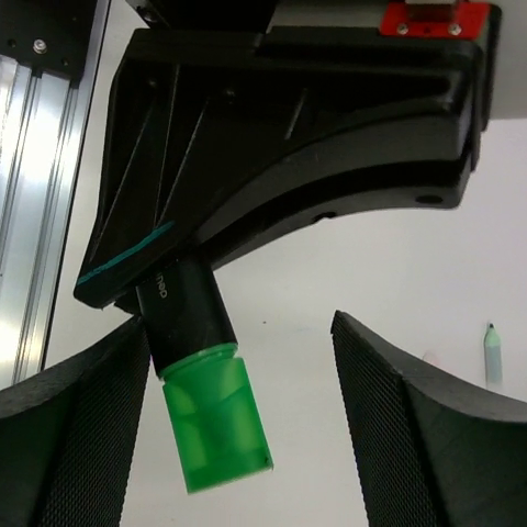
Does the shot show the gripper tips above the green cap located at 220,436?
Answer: yes
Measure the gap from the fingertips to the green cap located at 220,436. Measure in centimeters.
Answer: ~4.4 centimeters
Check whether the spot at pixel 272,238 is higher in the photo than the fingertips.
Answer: yes
